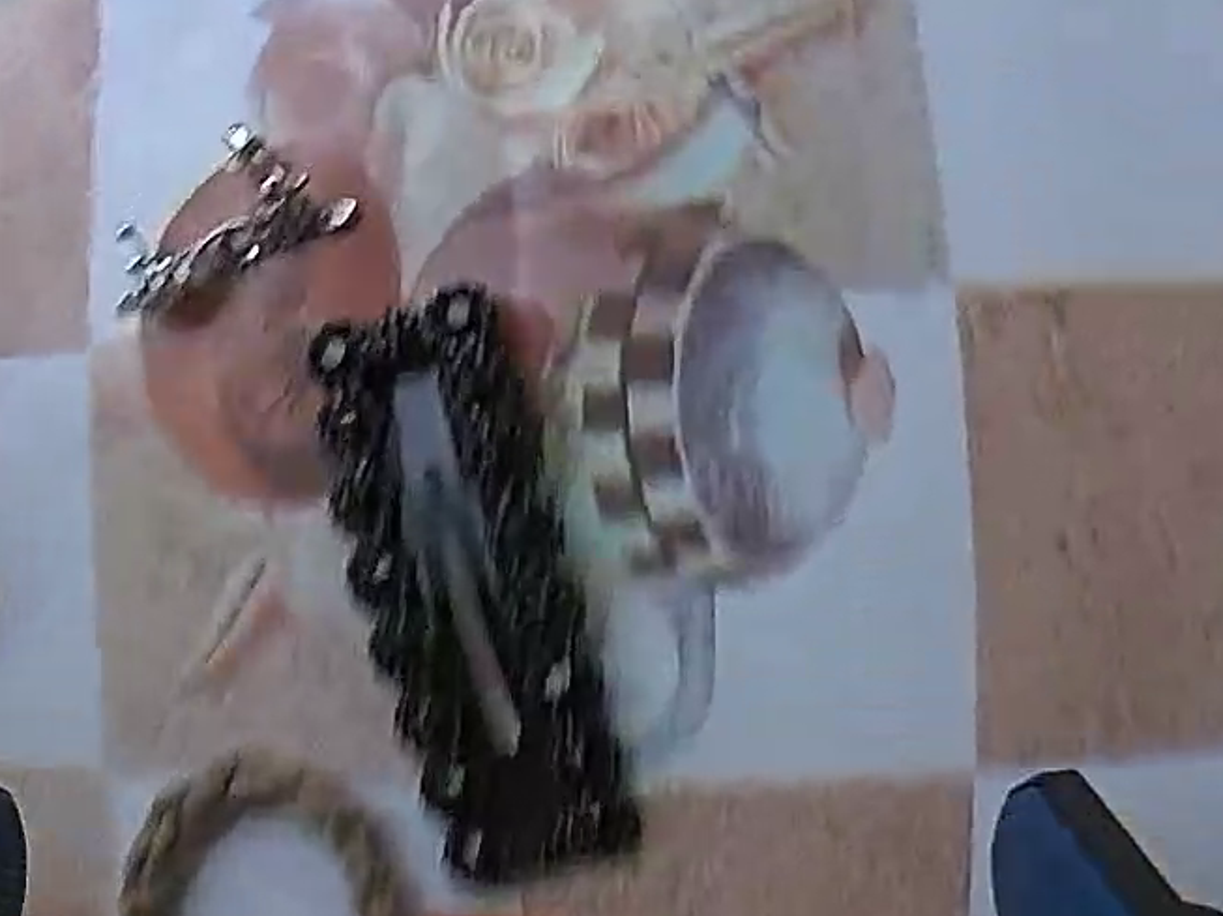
Prompt: how wide would u say the black beaded hair clip at pixel [426, 426] is
Answer in centimetres.
Response: 2.7 centimetres.

Prompt: How far is the black beaded hair clip at pixel [426, 426] from me, looking through this camera (centimetres)?
Response: 15.5 centimetres.

Prompt: How long does the black beaded hair clip at pixel [426, 426] measure from end to end (centimetres)?
Response: 8.0 centimetres.

